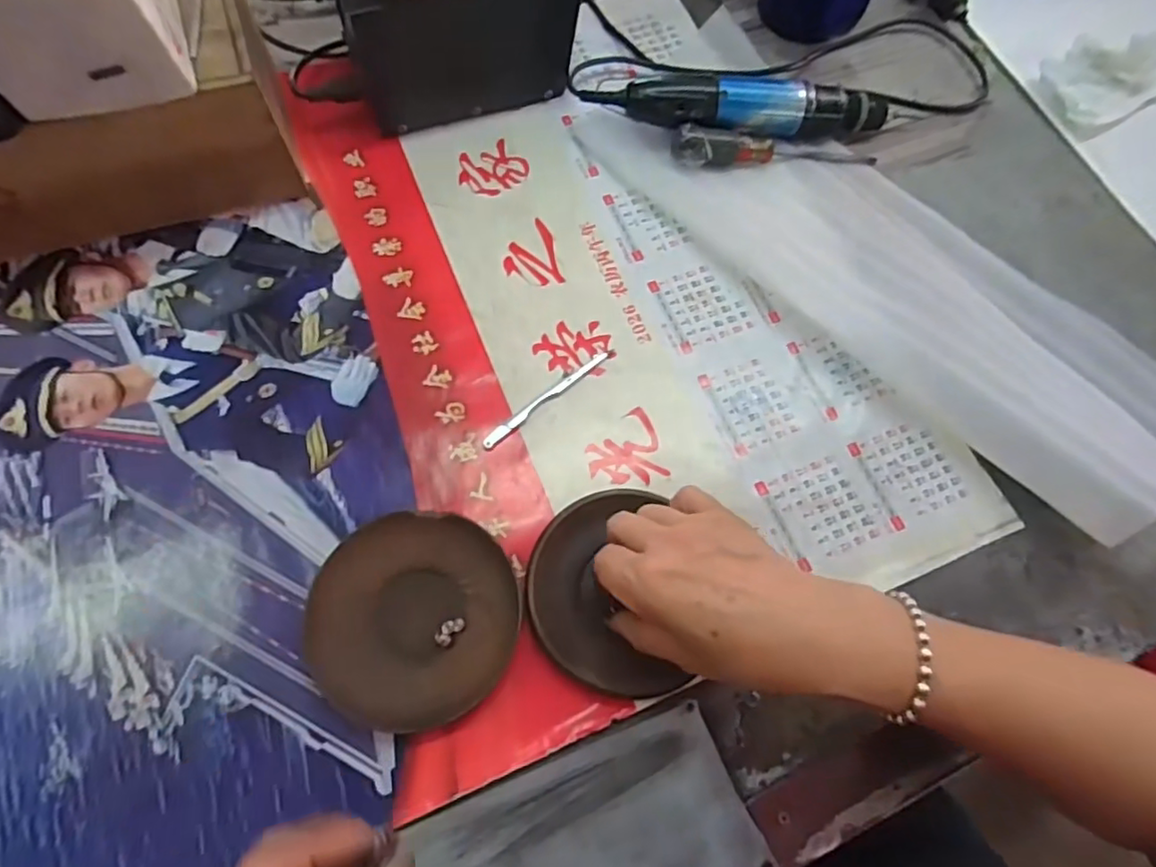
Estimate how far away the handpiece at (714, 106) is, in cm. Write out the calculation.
Opposite edges: (576, 92), (884, 122)
Actual span parallel to the image plane ≈ 23.9 cm
Span in the image = √((884 − 576)² + (122 − 92)²) = 309 px
Focal length ≈ 630 px
Distance from the camera = focal length × actual span ÷ span in the image = 630 × 23.9 ÷ 309 = 48.7 cm
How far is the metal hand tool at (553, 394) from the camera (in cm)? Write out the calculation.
Opposite edges: (483, 447), (605, 351)
Actual span parallel to the image plane ≈ 10.2 cm
Span in the image = √((605 − 483)² + (447 − 351)²) = 155 px
Distance from the camera = focal length × actual span ÷ span in the image = 630 × 10.2 ÷ 155 = 41.5 cm
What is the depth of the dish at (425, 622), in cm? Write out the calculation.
Opposite edges: (411, 511), (411, 734)
Actual span parallel to the image plane ≈ 12.5 cm
Span in the image = 734 − 511 = 223 px
Distance from the camera = focal length × actual span ÷ span in the image = 630 × 12.5 ÷ 223 = 35.3 cm
